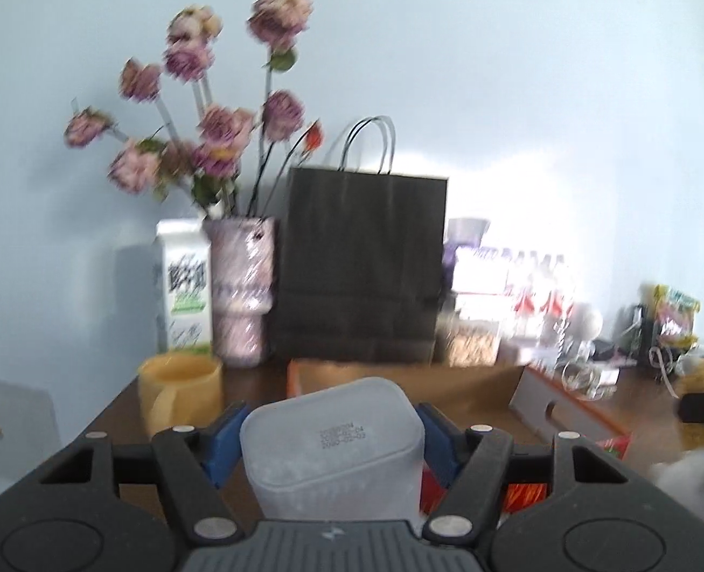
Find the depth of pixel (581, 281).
77.8 cm
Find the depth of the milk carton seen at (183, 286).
54.8 cm
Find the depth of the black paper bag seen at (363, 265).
62.8 cm
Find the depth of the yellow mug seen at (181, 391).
37.1 cm
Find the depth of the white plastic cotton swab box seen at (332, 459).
11.5 cm
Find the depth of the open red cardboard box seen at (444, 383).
51.0 cm
